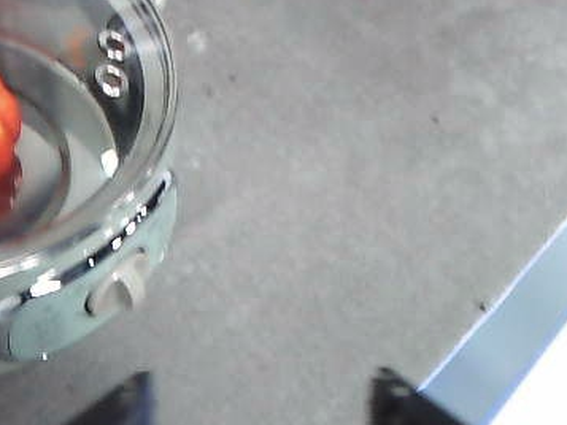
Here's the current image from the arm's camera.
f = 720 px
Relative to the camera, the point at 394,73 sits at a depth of 0.59 m.
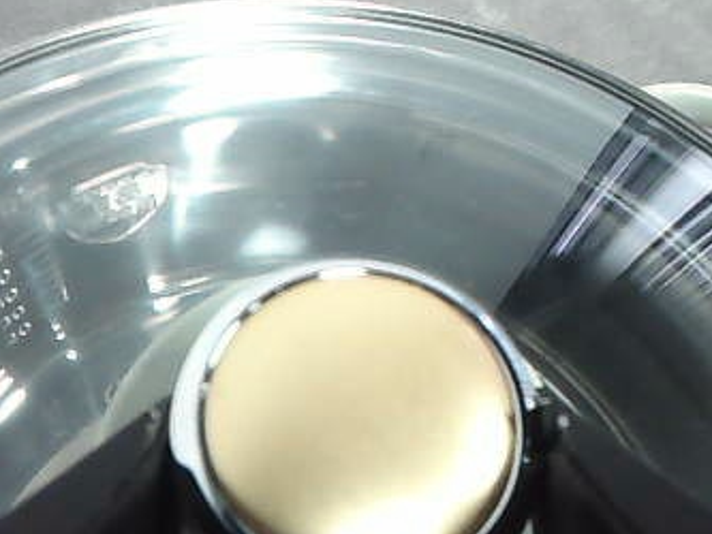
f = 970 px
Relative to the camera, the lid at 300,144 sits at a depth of 0.22 m.
